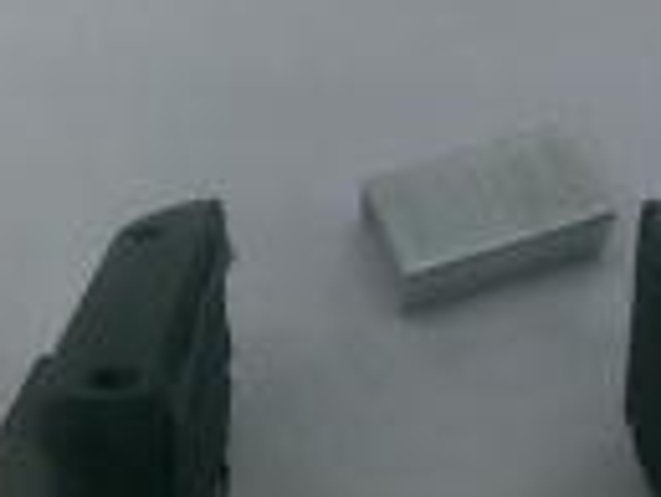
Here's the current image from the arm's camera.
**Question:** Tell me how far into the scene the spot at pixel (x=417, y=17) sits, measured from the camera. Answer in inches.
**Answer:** Around 5.4 inches

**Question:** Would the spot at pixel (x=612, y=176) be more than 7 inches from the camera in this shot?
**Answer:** No

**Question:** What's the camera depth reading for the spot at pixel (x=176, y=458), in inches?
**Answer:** Around 2.7 inches

